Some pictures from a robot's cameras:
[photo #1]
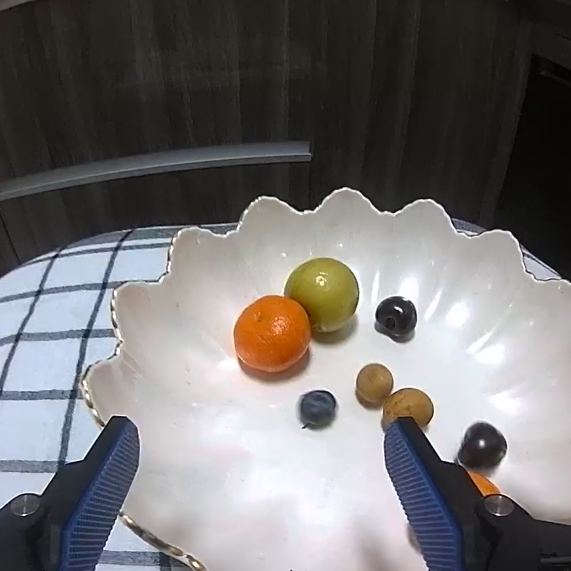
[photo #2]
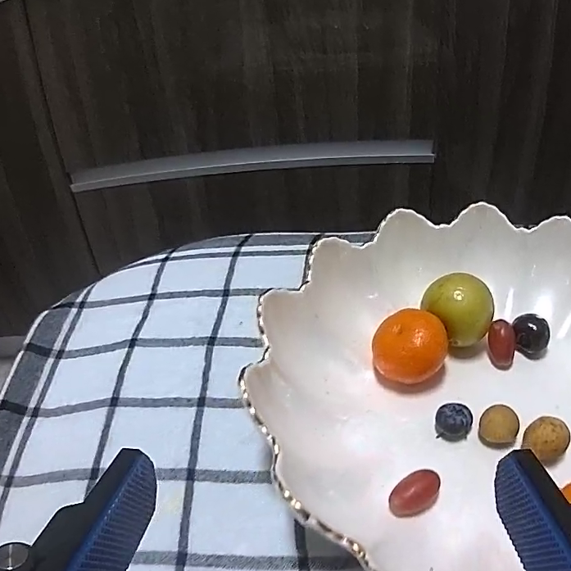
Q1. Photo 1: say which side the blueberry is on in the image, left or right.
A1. right

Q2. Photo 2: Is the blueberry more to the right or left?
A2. right

